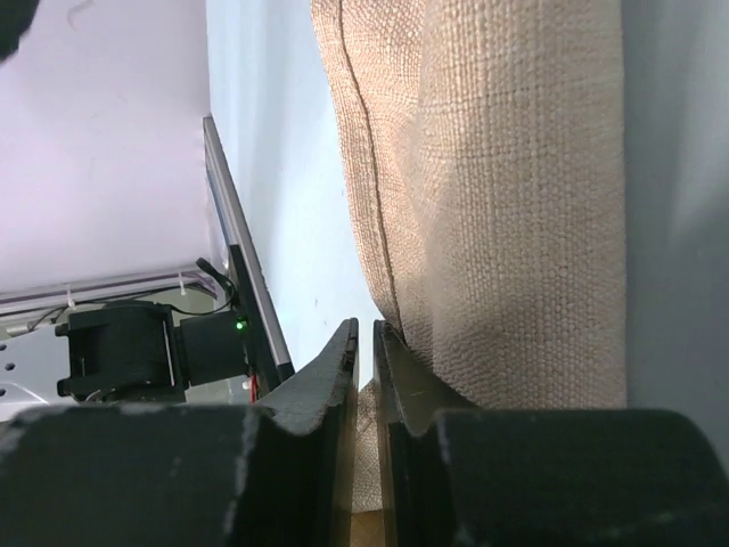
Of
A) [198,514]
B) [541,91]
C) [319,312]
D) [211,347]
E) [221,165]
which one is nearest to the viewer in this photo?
[198,514]

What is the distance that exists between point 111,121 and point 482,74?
57.3 centimetres

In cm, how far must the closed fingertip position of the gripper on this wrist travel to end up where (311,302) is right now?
11.5

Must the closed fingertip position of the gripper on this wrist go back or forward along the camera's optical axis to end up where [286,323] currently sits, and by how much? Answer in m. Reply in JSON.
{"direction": "forward", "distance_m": 0.180}

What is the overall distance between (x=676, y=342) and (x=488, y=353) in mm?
32

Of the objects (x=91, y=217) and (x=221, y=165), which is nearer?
(x=221, y=165)

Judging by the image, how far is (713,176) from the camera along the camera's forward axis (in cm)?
6.5

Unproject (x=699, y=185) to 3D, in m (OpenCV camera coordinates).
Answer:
(0.052, -0.013, 0.067)

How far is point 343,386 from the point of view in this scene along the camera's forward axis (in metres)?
0.092

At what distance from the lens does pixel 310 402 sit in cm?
7.8

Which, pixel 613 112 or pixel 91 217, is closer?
pixel 613 112

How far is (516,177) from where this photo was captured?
0.075 metres

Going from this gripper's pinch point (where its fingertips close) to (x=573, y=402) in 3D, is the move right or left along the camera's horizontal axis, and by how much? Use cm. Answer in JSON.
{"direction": "right", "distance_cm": 4.0}

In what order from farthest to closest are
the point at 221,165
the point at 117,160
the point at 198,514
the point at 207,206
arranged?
the point at 207,206
the point at 117,160
the point at 221,165
the point at 198,514

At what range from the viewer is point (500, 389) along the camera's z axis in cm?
8.7

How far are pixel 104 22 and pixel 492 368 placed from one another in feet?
1.753

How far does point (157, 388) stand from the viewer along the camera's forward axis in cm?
36.1

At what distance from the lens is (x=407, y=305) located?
0.409 ft

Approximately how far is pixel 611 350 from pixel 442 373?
0.035 metres

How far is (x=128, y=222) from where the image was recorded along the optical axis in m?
0.645

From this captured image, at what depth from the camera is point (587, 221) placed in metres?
0.074

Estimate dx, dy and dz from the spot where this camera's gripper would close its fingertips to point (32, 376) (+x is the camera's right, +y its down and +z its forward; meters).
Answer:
(-0.250, 0.065, 0.176)

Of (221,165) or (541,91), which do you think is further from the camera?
(221,165)

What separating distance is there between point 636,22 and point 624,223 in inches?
1.31

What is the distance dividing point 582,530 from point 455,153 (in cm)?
6.5

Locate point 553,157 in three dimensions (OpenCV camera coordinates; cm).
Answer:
(3.1, -1.8, 7.2)

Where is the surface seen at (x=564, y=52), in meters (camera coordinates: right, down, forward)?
(0.031, -0.033, 0.068)
